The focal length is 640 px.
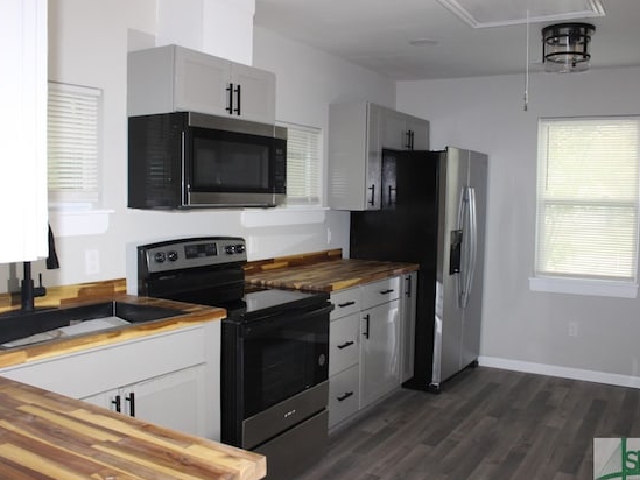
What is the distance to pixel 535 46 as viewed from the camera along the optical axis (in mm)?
4224

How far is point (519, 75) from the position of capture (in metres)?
5.25

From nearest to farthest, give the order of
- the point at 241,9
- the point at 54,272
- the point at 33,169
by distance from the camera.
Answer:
the point at 33,169, the point at 54,272, the point at 241,9

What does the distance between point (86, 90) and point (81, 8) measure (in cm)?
35

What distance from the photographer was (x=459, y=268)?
4.83 meters

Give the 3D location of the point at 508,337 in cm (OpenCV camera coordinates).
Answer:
(161, 83, 538)

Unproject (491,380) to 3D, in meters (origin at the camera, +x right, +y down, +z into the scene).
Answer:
(1.37, 1.12, 5.05)

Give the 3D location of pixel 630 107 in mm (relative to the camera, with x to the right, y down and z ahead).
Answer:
(2391, -1020, 4847)

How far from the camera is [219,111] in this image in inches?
124

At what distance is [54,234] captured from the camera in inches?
108

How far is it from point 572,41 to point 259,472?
3427mm

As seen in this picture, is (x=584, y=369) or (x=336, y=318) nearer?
(x=336, y=318)

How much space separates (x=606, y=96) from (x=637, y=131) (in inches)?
14.1

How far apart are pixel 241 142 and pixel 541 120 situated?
9.75 feet

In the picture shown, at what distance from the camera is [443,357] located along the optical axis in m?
4.70

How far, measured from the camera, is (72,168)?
2.87 metres

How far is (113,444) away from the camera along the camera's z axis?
1183mm

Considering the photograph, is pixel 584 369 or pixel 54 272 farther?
pixel 584 369

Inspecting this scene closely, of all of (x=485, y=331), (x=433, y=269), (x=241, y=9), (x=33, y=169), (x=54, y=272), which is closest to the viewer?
(x=33, y=169)

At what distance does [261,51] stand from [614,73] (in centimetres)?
280

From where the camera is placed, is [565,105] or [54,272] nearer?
[54,272]

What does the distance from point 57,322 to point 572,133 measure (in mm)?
4147

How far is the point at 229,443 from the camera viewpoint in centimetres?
284
